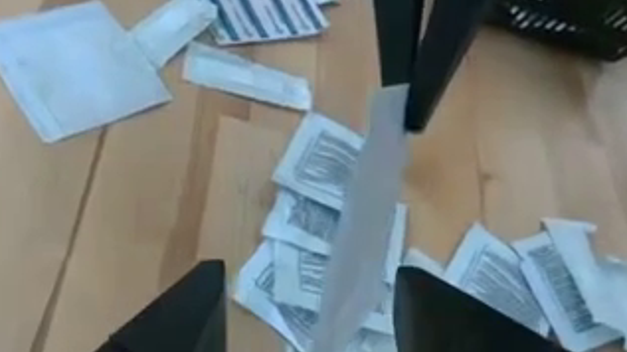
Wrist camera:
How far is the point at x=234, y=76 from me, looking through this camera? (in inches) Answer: 11.5 inches
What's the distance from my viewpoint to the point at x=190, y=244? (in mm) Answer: 236 millimetres
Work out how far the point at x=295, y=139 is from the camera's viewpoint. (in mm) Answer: 283 millimetres
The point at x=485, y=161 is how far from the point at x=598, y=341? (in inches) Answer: 3.9 inches
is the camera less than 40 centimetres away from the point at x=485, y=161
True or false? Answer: True
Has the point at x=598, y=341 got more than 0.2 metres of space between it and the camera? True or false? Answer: True
